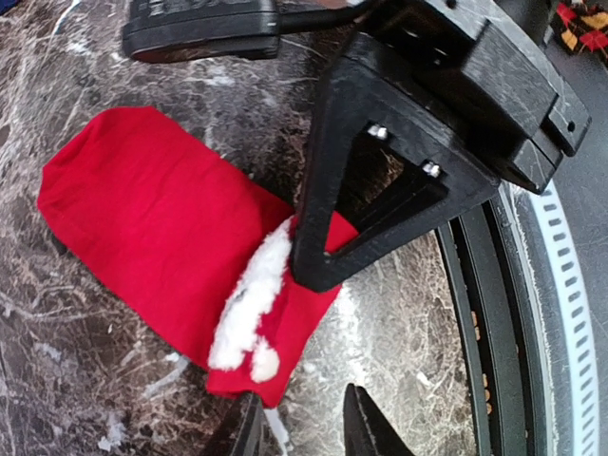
### What is the up/down distance the TCP must travel in the tool frame to align with the bright red fabric sock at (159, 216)? Reply in plain English.
Target offset 0.036 metres up.

### How much reach is still needed along the approach axis to get level with the bright red fabric sock? Reply in plain English.
It's 0.060 metres.

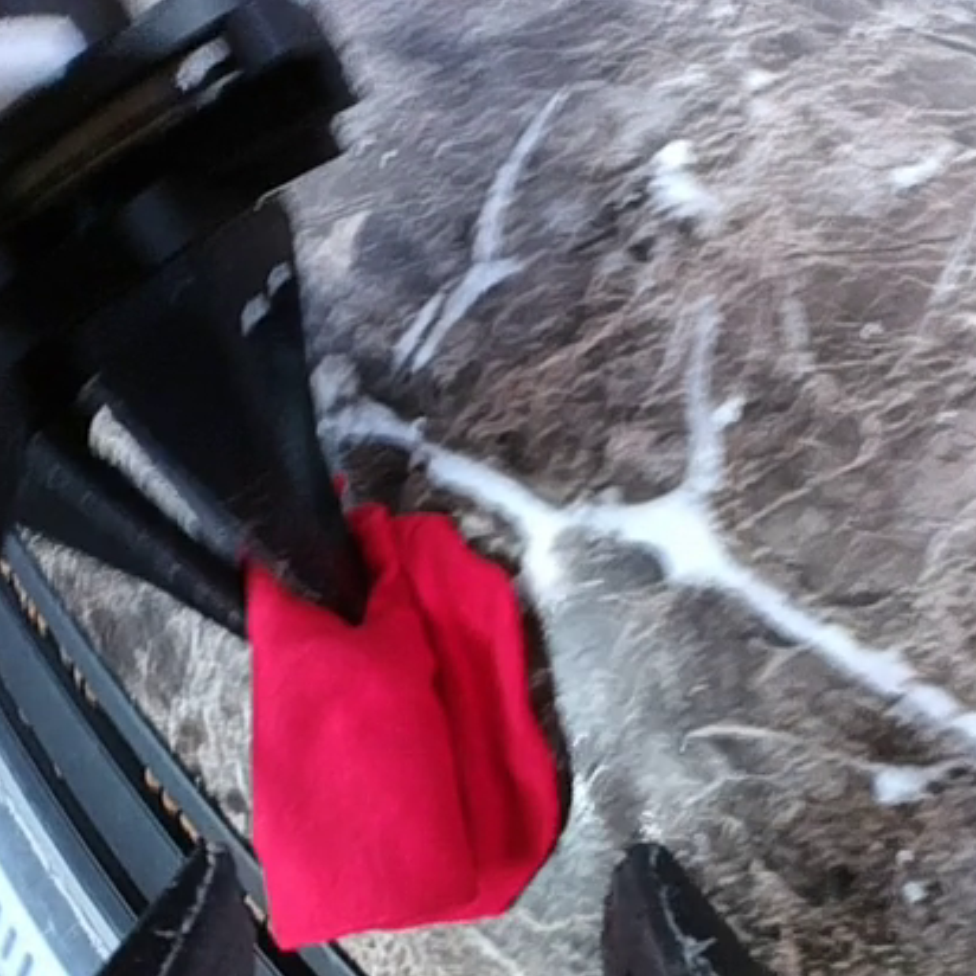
### How much reach is still needed along the approach axis to get level with the bright red fabric sock? Reply in plain English.
It's 0.041 metres.

